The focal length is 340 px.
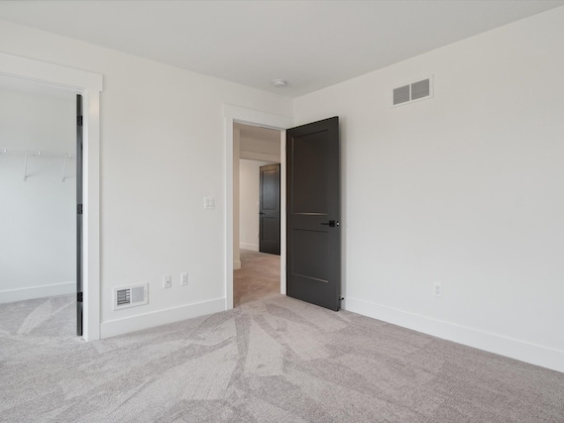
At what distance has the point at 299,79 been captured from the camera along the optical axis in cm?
376

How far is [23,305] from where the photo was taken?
3.89m

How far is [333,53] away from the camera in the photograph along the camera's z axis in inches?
123

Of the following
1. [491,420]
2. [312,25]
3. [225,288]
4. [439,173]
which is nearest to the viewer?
[491,420]

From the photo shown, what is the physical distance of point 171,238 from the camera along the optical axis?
3398 millimetres

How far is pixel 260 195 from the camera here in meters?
8.56

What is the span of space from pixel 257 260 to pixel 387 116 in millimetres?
4575

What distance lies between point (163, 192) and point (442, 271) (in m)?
2.68

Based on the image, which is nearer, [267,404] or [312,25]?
[267,404]

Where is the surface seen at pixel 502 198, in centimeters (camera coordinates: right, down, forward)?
(170, -10, 270)

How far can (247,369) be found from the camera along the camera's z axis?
242 centimetres

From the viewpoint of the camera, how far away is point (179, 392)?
6.91ft

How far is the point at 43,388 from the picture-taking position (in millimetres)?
2139

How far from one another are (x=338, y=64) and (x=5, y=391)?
144 inches

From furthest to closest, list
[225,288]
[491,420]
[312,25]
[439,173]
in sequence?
1. [225,288]
2. [439,173]
3. [312,25]
4. [491,420]

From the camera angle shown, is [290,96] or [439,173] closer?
[439,173]

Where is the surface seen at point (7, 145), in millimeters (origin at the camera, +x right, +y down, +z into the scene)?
(-3296, -796, 4057)

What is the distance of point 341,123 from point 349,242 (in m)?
1.34

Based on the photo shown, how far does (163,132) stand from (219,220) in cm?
108

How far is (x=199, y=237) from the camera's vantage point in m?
3.60

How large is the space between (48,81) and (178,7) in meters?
1.26

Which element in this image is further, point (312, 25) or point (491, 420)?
point (312, 25)

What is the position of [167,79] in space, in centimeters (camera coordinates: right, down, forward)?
(-113, -129, 335)
